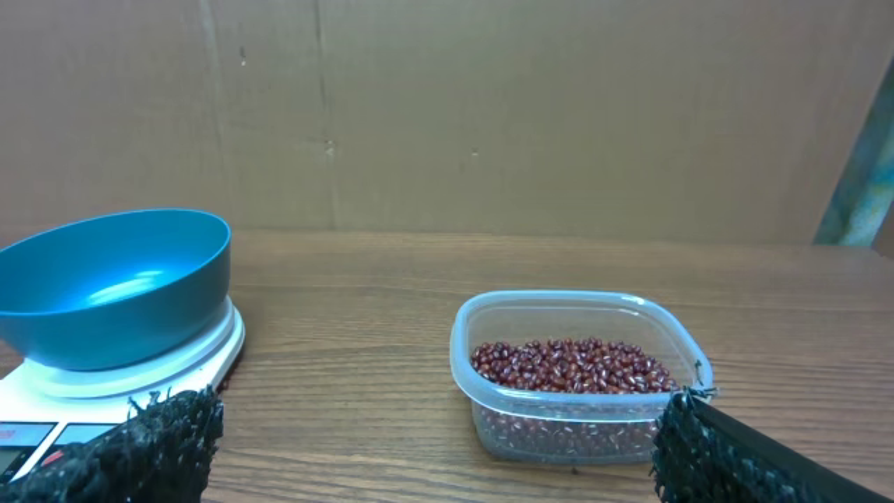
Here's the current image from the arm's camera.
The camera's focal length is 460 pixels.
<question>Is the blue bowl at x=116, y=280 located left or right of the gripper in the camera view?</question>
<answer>Left.</answer>
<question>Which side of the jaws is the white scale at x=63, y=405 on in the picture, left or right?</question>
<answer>Left.</answer>
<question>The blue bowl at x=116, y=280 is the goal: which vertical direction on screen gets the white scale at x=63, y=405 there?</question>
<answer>Up.</answer>
